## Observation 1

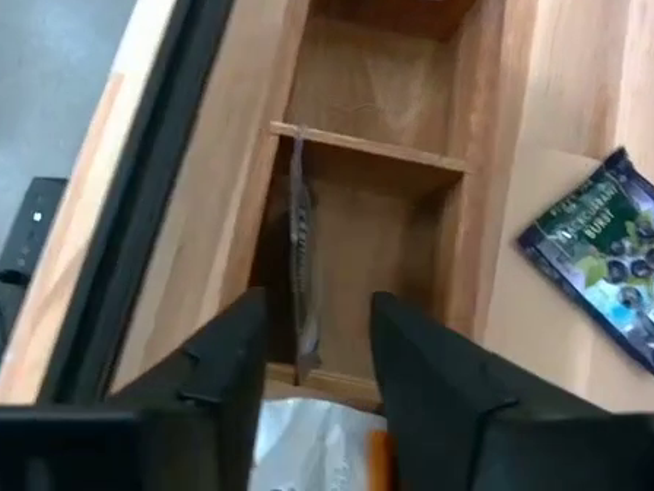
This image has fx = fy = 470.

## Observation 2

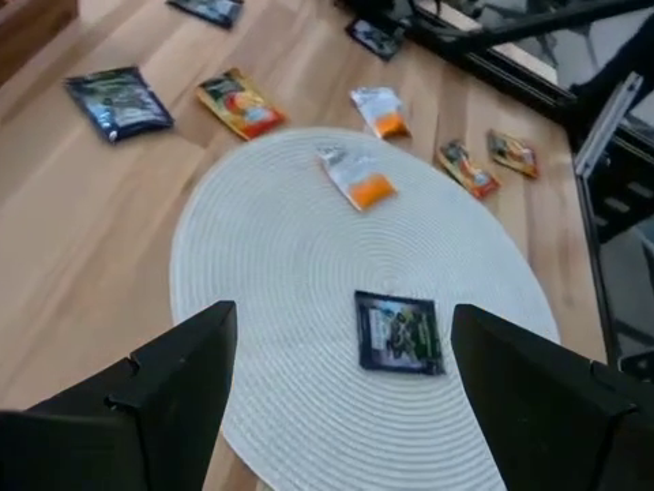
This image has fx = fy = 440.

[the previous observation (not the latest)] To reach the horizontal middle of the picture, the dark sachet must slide left.
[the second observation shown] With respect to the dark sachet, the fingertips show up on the right side of the frame.
